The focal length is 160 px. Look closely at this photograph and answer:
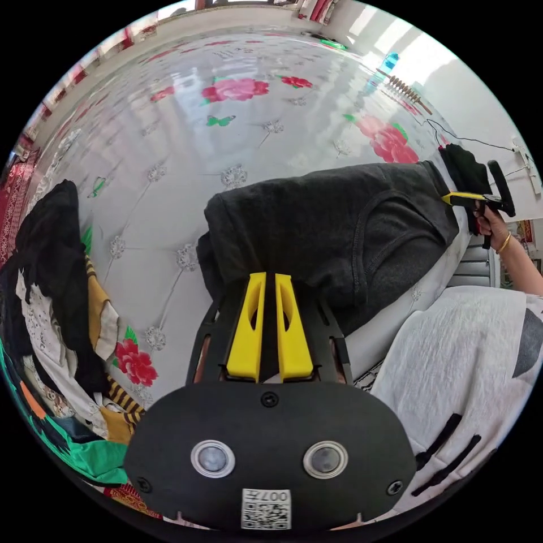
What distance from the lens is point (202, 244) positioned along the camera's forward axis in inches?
6.45

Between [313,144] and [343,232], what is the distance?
162mm

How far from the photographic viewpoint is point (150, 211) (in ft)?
0.556

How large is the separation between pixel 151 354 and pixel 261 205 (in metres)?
0.247

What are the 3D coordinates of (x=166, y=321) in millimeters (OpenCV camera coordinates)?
(-139, 57, 173)

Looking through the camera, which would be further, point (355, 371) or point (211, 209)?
point (355, 371)

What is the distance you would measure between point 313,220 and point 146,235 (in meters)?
0.217

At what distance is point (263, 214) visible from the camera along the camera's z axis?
0.162 meters

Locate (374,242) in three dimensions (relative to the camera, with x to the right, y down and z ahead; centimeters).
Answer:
(13.9, -4.8, 18.9)

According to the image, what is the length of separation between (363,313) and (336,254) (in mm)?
80

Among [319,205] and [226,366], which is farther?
[319,205]

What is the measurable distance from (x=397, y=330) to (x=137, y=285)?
410 millimetres

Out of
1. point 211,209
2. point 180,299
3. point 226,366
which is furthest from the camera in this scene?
point 180,299

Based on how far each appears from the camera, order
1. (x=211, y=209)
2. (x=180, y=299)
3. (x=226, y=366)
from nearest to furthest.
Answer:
(x=226, y=366)
(x=211, y=209)
(x=180, y=299)

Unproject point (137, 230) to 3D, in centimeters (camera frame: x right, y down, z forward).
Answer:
(-18.9, -6.5, 16.7)

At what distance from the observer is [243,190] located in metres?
0.154

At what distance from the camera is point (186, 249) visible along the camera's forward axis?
0.177 m

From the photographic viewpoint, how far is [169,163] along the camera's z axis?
0.172m

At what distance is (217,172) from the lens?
0.182m

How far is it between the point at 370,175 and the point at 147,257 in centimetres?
33.0

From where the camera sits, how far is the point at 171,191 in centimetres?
17.3

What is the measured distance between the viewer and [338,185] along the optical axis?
16.9 cm
